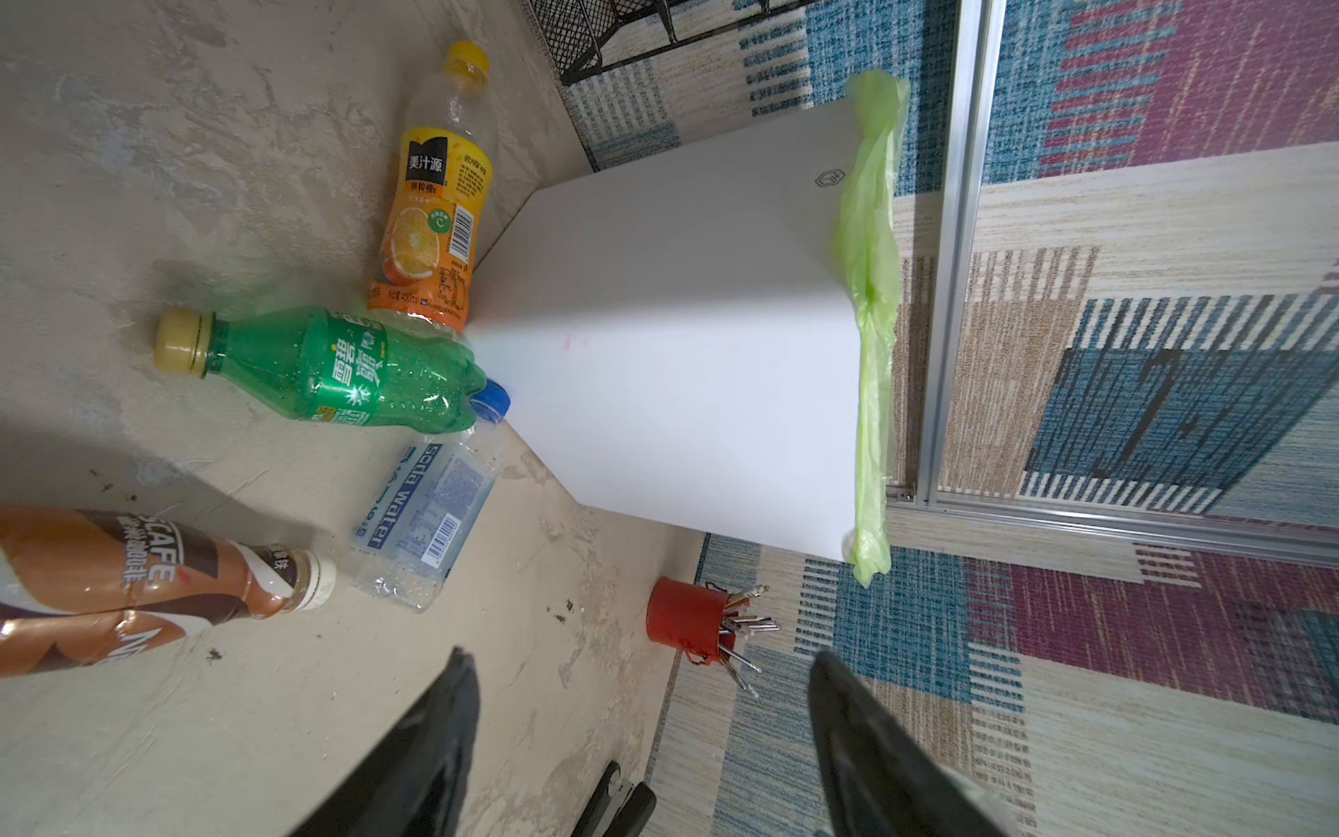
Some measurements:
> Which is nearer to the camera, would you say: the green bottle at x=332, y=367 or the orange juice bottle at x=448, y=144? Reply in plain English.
The green bottle sits closer.
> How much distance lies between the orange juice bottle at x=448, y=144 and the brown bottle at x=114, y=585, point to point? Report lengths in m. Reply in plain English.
It comes to 0.279 metres.
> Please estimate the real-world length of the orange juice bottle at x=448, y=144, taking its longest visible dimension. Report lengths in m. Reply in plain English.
Maybe 0.206 metres.
